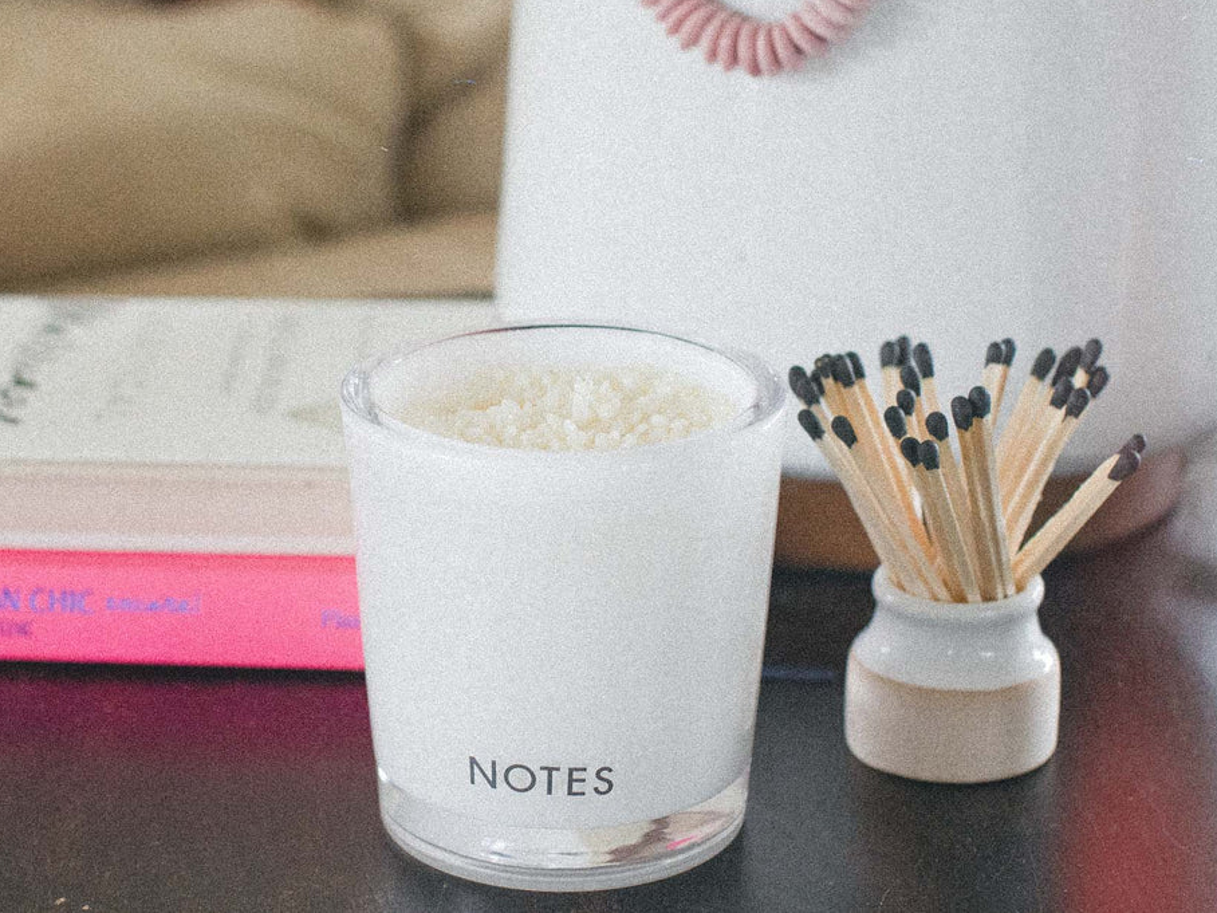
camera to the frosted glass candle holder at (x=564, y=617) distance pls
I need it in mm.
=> 500 mm.
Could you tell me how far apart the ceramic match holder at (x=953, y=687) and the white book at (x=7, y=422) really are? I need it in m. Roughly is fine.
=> 0.21 m.
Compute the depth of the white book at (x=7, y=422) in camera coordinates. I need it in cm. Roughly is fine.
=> 62 cm.
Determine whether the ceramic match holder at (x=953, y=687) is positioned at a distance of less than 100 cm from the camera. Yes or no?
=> Yes.
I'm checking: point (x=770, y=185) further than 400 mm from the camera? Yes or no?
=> Yes.
